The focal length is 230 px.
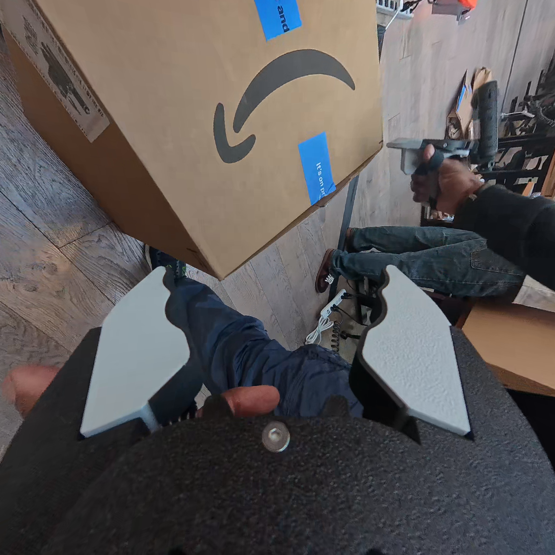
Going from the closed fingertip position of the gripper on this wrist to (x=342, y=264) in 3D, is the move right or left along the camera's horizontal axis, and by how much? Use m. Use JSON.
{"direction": "right", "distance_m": 0.370}

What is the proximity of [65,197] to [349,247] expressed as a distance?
1.389 meters

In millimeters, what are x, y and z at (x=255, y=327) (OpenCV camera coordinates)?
(-52, 123, 567)

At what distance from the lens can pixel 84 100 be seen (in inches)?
8.49

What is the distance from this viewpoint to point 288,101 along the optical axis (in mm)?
317

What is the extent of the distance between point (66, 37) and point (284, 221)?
27.3 centimetres

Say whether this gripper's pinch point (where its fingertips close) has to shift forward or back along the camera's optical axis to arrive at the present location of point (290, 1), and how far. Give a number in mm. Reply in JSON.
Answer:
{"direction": "forward", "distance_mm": 138}

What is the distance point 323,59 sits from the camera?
13.31 inches

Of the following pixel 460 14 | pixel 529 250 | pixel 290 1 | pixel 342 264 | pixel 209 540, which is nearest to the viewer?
pixel 209 540

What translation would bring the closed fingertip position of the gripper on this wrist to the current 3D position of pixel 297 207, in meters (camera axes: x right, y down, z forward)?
(0.033, -0.104, 0.236)

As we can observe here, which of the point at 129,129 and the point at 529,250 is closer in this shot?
the point at 129,129

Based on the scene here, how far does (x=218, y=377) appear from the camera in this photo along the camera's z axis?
1.662ft

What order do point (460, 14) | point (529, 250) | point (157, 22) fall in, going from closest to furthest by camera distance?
1. point (157, 22)
2. point (529, 250)
3. point (460, 14)

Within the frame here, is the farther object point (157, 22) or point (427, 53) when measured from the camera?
point (427, 53)

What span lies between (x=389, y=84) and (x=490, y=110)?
141.2 centimetres

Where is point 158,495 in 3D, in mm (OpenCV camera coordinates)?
(-21, 39, 42)

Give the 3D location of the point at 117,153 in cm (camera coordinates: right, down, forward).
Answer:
(-17.4, -13.5, 25.3)

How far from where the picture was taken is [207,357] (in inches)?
21.36

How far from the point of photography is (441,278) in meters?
1.032

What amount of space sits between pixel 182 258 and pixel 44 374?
0.328 metres

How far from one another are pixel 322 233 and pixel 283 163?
3.444 feet

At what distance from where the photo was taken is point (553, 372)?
805 mm

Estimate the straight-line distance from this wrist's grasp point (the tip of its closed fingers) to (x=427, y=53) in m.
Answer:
2.380

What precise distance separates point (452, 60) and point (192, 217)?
2821 millimetres

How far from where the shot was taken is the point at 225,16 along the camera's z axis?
9.46 inches

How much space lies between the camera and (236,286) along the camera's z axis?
1040mm
